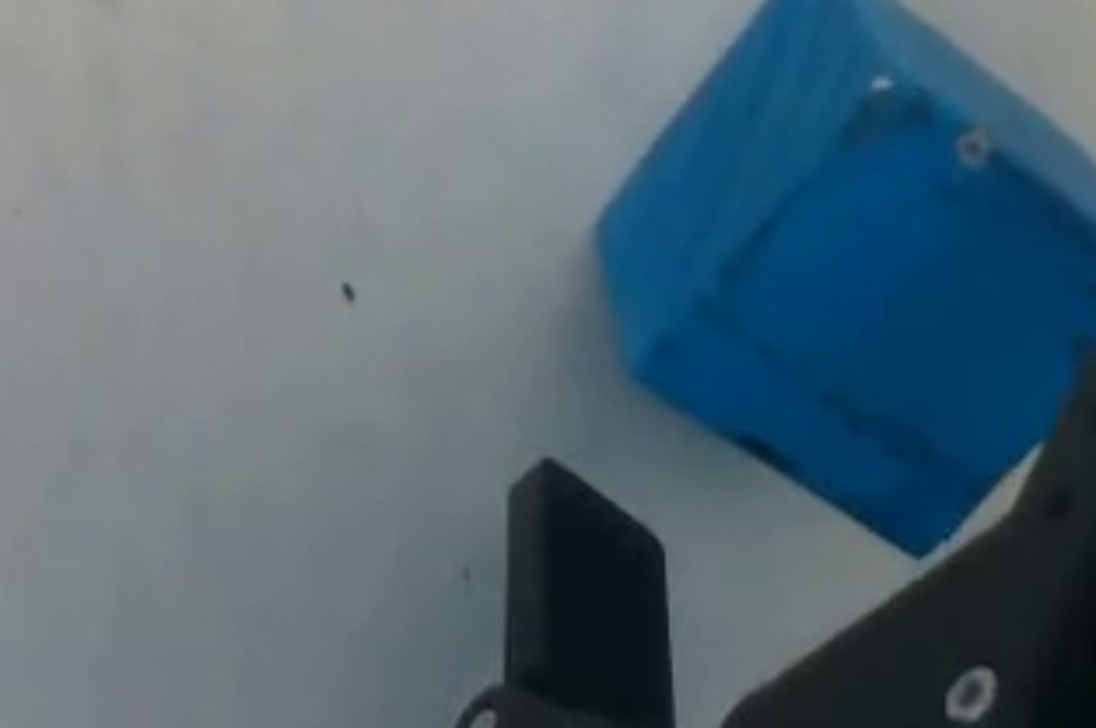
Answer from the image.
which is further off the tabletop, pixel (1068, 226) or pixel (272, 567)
Pixel (1068, 226).
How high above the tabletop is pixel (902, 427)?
About 5.1cm.
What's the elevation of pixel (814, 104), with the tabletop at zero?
About 3.9cm.
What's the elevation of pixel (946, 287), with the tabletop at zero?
About 5.1cm.
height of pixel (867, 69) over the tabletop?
About 4.6cm.
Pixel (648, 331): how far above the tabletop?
About 4.5cm.
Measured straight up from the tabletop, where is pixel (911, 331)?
About 5.1cm.
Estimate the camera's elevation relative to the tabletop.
About 28.1cm.
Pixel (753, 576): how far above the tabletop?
About 0.0cm.
